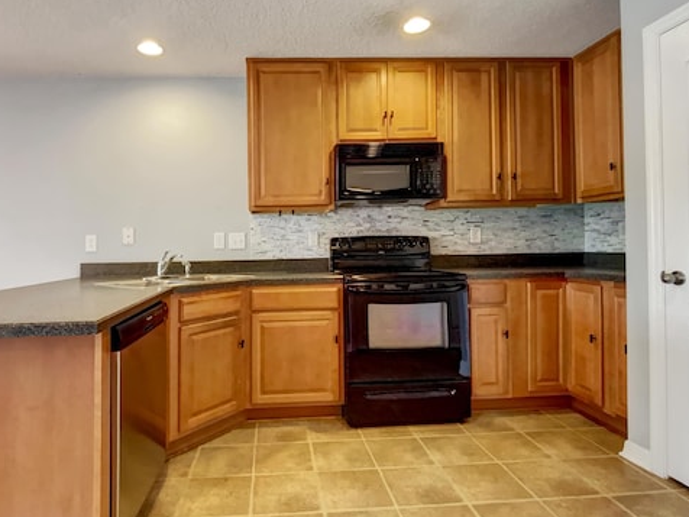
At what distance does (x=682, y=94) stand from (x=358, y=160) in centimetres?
154

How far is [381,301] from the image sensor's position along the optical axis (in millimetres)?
2549

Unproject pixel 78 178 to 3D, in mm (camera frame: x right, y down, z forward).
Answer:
(-1877, -562, 2757)

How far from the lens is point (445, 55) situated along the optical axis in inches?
109

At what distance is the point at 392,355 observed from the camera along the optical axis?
8.34ft

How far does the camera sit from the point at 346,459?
213 centimetres

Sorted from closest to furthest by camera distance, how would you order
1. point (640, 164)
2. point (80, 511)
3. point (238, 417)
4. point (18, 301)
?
point (80, 511) → point (18, 301) → point (640, 164) → point (238, 417)

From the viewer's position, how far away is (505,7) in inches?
87.5

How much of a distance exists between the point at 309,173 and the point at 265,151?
31 cm

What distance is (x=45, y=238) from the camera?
2732 mm

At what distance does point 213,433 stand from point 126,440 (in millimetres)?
1025

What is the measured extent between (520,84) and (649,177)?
1.21 m

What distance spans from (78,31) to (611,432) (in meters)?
3.69

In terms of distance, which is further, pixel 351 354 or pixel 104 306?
pixel 351 354

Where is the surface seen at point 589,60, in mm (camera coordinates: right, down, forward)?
(1514, -1244, 2730)

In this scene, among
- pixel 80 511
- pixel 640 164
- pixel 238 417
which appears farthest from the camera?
pixel 238 417

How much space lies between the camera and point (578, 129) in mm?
2840

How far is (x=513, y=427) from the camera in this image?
2.57 metres

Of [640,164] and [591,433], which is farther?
[591,433]

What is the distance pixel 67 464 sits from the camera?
1203 millimetres

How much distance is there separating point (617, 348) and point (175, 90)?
3.17 meters

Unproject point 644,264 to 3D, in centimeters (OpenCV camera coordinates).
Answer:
(135, 2, 205)

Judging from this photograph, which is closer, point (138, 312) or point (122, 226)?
point (138, 312)
